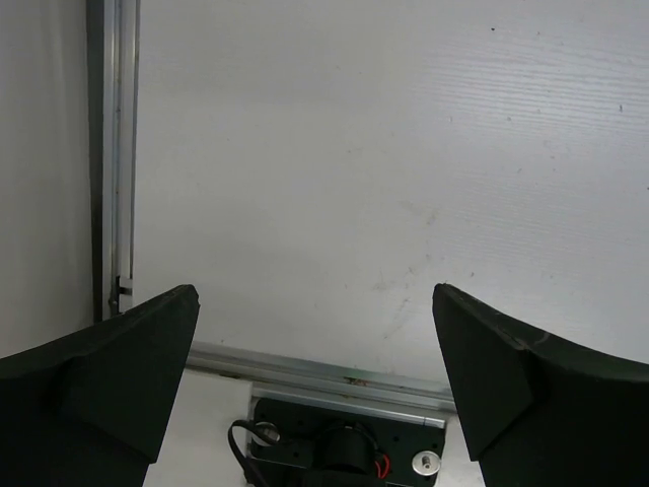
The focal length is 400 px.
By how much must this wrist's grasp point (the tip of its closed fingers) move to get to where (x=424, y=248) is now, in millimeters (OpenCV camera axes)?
(95, -17, 216)

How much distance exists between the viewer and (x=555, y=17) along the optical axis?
12.37 inches

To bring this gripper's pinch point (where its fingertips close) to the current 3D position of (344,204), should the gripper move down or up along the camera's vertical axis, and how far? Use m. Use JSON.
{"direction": "up", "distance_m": 0.057}

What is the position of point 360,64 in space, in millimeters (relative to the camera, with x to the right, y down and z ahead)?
(28, -157, 336)

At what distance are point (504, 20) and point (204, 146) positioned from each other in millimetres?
276

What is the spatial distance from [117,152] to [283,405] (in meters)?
0.319

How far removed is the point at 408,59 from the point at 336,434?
35.1 cm

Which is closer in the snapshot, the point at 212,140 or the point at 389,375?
the point at 212,140

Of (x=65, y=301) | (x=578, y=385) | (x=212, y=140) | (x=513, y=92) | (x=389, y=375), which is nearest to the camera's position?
(x=578, y=385)

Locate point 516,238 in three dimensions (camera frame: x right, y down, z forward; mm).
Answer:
(171, -9, 356)

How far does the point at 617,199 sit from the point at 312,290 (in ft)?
0.925

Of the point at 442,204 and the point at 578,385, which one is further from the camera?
the point at 442,204

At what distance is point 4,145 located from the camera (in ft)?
1.104

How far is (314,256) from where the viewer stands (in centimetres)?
37.7

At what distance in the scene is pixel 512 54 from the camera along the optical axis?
32.3 centimetres

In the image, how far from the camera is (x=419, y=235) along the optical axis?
36.4 cm

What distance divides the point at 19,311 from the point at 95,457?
1.234 ft

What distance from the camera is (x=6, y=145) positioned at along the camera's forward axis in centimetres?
33.9

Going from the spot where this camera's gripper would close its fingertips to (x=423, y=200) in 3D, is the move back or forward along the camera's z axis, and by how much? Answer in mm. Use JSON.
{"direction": "forward", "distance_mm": 207}

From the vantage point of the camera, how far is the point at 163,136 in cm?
36.5

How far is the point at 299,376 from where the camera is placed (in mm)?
408

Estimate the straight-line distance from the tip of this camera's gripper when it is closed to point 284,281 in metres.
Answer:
0.239

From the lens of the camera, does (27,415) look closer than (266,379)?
Yes

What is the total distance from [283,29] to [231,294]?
0.246 metres

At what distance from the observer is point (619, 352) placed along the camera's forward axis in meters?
0.371

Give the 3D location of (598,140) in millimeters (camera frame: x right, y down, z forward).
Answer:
(229, -92, 332)

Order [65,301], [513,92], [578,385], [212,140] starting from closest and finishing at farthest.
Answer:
[578,385]
[513,92]
[212,140]
[65,301]
